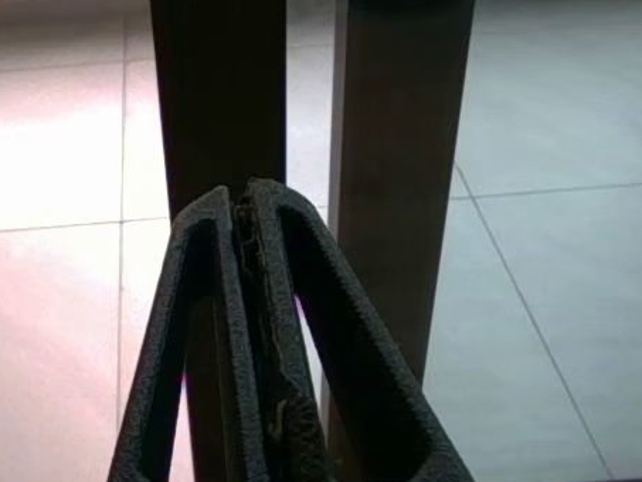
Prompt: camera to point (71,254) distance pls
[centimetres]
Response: ~147.9 centimetres.

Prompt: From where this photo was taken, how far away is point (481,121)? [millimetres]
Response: ~1802 millimetres.

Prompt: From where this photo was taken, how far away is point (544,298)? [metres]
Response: ~1.479 metres.

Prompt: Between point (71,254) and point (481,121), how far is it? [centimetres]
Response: ~81.8 centimetres.

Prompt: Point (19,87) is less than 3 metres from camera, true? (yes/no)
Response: Yes.

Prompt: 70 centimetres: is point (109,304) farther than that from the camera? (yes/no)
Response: Yes.

